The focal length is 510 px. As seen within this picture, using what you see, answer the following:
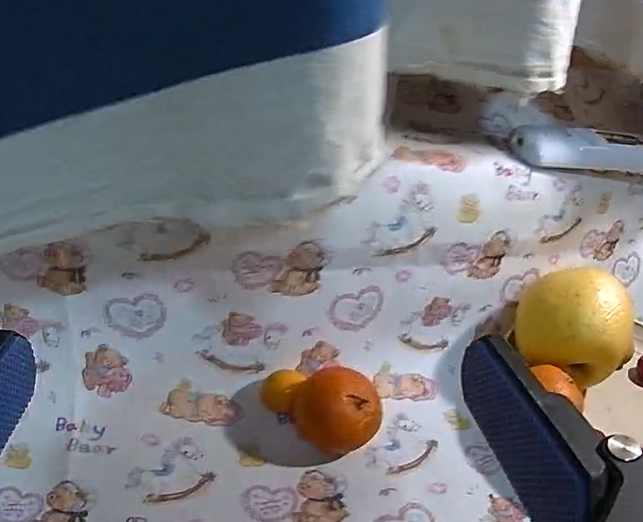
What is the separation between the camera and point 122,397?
28.5cm

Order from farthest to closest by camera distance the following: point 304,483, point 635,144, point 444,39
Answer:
point 635,144
point 304,483
point 444,39

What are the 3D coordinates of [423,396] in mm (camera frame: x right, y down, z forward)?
(70, 92, 331)

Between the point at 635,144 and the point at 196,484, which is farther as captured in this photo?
the point at 635,144

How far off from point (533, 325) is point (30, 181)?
0.29 m

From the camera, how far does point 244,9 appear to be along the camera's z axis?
0.421ft

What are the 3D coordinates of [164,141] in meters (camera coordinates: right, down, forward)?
(-0.052, -0.039, 0.160)

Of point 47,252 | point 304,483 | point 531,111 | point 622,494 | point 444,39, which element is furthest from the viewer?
point 531,111

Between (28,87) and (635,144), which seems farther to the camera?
(635,144)

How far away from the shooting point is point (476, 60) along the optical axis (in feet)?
0.71

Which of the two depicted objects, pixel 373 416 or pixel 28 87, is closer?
pixel 28 87

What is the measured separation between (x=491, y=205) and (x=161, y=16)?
233 millimetres

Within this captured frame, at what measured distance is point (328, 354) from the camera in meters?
0.33

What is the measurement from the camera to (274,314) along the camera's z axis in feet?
0.98

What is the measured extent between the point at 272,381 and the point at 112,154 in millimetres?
177

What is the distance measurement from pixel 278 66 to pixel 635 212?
1.186 ft

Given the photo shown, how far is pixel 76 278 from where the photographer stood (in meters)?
0.26

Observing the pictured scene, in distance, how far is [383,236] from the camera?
0.29 m

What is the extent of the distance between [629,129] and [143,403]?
0.48 metres

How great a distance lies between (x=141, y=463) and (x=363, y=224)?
18.1 cm

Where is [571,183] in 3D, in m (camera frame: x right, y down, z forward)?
(0.176, -0.048, 0.324)

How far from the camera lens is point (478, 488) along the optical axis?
26.7 centimetres

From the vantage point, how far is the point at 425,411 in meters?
0.32
